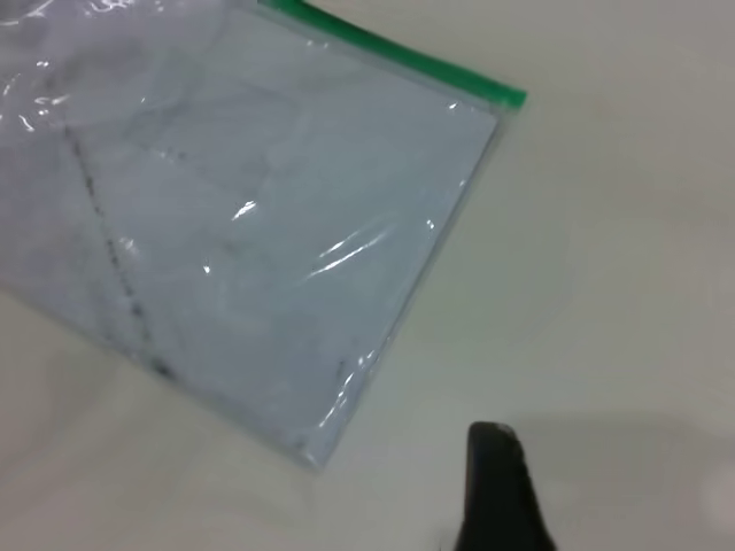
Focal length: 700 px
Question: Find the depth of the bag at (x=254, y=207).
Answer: I'd estimate 408 mm.

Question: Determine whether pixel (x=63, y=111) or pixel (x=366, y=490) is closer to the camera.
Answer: The closer one is pixel (x=366, y=490).

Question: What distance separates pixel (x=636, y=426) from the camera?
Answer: Maybe 355 mm.

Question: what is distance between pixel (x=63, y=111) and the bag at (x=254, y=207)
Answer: I'd say 141 mm.

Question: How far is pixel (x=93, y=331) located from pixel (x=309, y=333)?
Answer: 126 mm

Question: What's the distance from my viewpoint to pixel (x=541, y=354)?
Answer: 369 mm.

